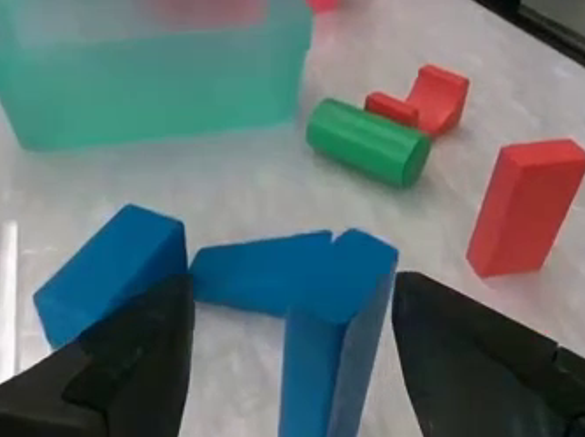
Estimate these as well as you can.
Q: Quick check: width of the red bar at (540, 167)?
(A) 5.0 cm
(B) 3.3 cm
(C) 2.2 cm
A: (B)
Q: How far from the camera would you say the blue block at (134, 255) is?
(A) 42.6 cm
(B) 21.8 cm
A: (B)
Q: Can you estimate how wide the green bar at (380, 146) actually is?
(A) 1.5 cm
(B) 5.7 cm
(C) 2.9 cm
(D) 0.8 cm
A: (C)
Q: Need to know how long the green bar at (380, 146) is before moving on.
(A) 6.4 cm
(B) 9.2 cm
(C) 13.4 cm
A: (A)
Q: Who's farther from the camera here, the green bar at (380, 146) or the red bar at (540, 167)?
(A) the red bar
(B) the green bar
A: (B)
